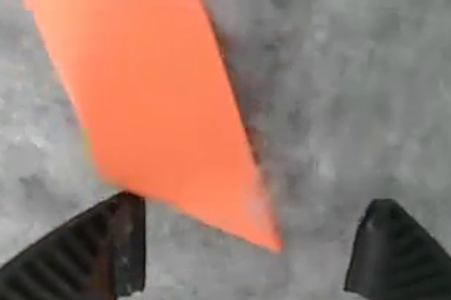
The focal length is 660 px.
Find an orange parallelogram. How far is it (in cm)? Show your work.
Pixel: (132, 83)
Opposite edges: (68, 98), (214, 32)
Size in the image = √((214 - 68)² + (98 - 32)²) = 160 px
Real size ≈ 2.9 cm
Depth = focal length · real size / size in the image = 660 · 2.9 / 160 = 12.0 cm
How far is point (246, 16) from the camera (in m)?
0.115
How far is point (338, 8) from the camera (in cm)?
11.4
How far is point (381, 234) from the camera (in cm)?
11.3
